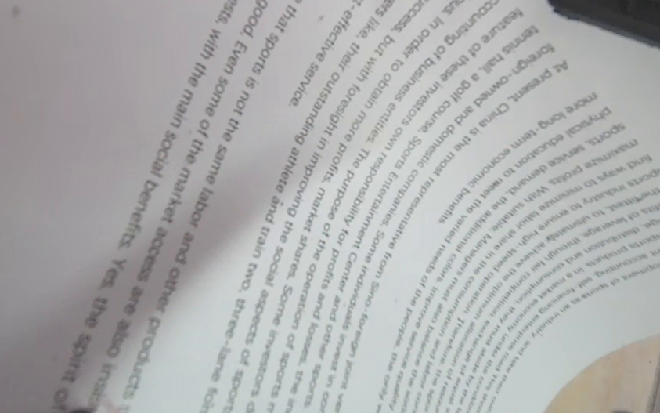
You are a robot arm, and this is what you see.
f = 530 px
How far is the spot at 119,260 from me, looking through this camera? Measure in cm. Approximately 9.3 cm.
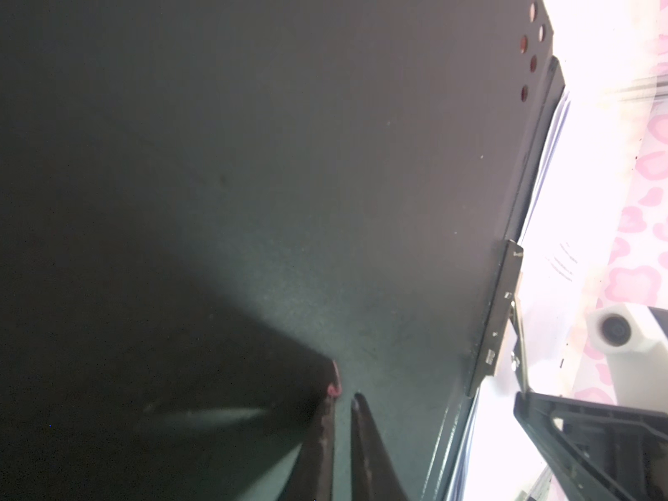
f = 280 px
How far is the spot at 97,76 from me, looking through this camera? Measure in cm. Approximately 4.1 cm.
